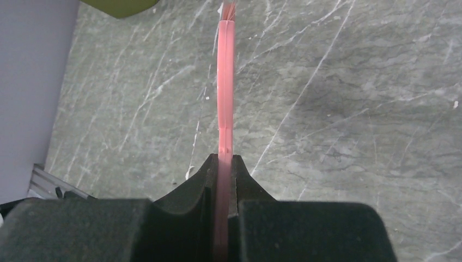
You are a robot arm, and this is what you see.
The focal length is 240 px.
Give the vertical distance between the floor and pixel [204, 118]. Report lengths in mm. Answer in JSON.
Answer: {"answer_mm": 0}
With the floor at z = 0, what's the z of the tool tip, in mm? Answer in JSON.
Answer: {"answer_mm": 202}
